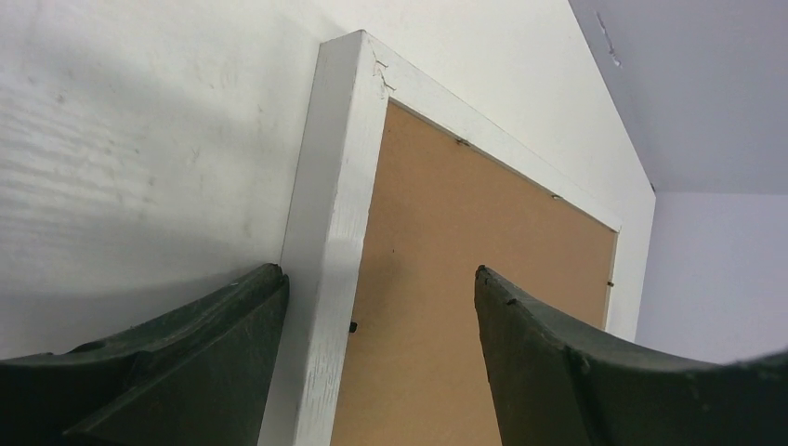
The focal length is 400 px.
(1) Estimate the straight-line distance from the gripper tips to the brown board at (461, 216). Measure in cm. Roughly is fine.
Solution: Around 8 centimetres, I'd say.
